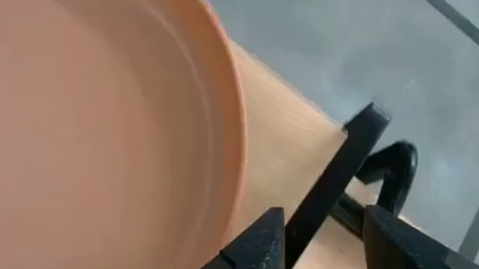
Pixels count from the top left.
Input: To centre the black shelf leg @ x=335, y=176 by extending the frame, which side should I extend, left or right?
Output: Right.
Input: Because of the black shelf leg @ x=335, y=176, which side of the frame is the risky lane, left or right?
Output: Right.
